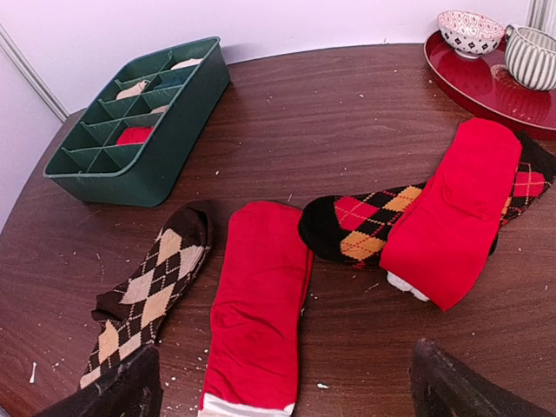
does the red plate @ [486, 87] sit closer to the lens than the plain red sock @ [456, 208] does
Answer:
Nope.
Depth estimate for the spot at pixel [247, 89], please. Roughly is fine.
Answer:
46 cm.
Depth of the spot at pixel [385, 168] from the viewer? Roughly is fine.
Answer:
31 cm.
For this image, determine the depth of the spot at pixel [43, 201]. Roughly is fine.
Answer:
46 cm.
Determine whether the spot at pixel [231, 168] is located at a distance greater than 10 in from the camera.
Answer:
Yep.
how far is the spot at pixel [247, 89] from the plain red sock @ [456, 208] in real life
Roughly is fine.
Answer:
37 cm.
